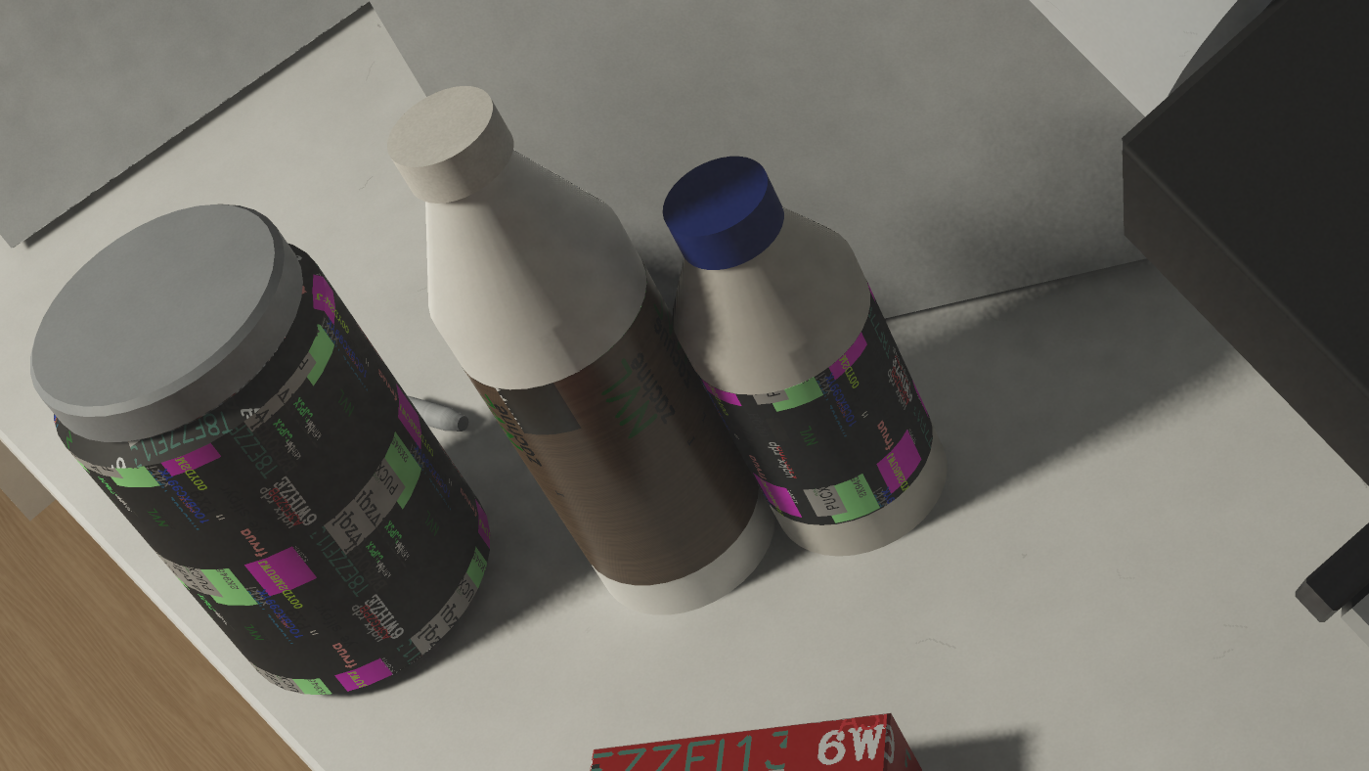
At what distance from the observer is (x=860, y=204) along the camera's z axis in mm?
707

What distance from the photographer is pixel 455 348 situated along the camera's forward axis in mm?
628

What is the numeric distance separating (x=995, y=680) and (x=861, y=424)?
8.0 centimetres

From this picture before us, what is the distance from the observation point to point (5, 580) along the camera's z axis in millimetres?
1828

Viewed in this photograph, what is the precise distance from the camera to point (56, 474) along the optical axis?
2.806ft

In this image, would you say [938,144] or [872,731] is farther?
[938,144]

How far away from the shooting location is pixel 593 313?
61.6cm

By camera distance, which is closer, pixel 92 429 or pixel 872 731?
pixel 872 731

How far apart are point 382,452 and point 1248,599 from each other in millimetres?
249

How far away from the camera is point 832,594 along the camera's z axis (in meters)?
0.677

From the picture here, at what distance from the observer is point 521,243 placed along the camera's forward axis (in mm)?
605

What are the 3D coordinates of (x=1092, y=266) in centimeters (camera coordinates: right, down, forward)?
(12.6, -3.7, 72.0)

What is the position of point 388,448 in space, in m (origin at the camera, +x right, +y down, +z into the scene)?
(-0.087, 0.019, 0.683)

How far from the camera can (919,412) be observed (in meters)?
0.673

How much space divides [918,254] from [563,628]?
6.25 inches

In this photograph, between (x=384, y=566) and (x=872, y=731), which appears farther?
(x=384, y=566)

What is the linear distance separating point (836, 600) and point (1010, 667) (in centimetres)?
6.1

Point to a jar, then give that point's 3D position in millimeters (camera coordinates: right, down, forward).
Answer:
[261, 448], at (-118, 18, 647)
